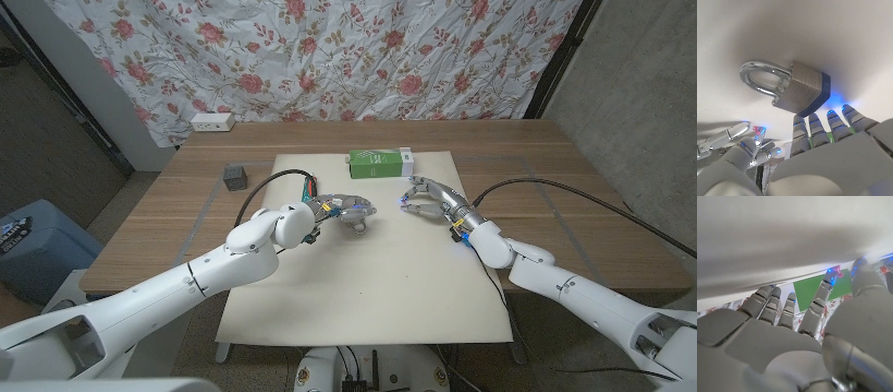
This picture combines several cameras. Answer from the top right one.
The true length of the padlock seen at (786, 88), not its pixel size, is 7.1 cm.
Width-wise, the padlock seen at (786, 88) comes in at 4.0 cm.
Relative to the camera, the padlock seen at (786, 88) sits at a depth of 12.0 cm.
